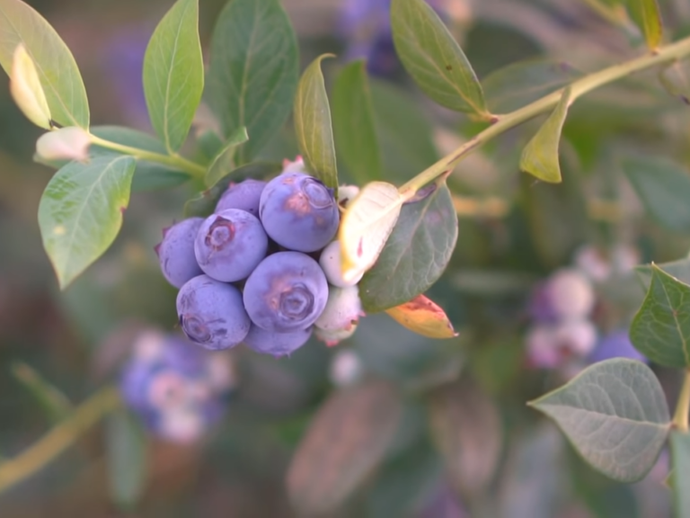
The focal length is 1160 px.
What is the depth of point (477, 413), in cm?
29.0
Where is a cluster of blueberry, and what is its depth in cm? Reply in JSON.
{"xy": [262, 267], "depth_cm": 18.9}
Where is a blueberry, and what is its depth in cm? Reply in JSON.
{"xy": [286, 292], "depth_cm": 18.5}
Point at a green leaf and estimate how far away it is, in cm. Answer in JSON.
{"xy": [612, 416], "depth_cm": 21.3}
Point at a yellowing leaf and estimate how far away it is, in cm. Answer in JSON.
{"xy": [367, 226], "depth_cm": 17.9}
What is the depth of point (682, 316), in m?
0.216
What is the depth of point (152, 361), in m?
0.318
